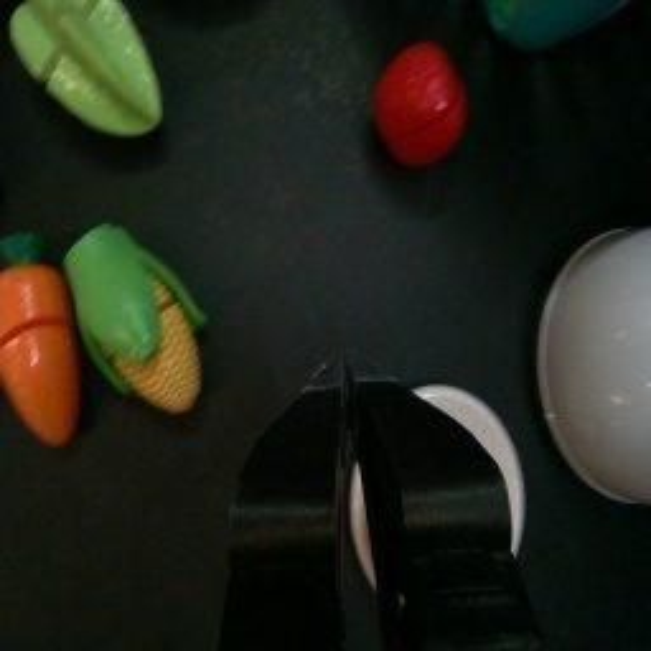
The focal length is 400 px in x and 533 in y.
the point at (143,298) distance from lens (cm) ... 19
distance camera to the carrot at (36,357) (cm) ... 18
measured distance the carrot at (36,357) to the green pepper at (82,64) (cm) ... 11
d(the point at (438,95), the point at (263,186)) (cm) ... 10
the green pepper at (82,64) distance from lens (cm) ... 19
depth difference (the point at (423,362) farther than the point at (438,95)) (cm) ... 3
